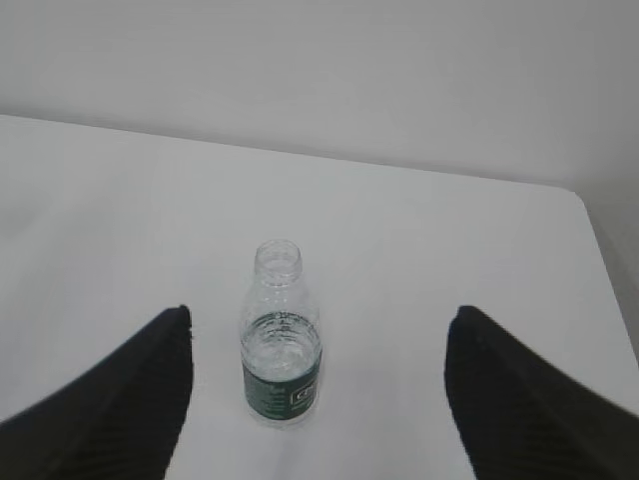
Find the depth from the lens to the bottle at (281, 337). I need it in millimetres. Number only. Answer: 332
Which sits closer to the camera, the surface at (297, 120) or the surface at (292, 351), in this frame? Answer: surface at (292, 351)
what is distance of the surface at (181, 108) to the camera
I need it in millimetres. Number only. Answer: 675
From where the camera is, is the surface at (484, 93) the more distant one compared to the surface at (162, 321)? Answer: Yes.
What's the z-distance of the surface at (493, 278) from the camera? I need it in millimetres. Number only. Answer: 525
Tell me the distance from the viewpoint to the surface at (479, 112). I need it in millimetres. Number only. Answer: 610
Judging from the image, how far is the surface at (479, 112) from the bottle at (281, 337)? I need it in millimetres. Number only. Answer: 416
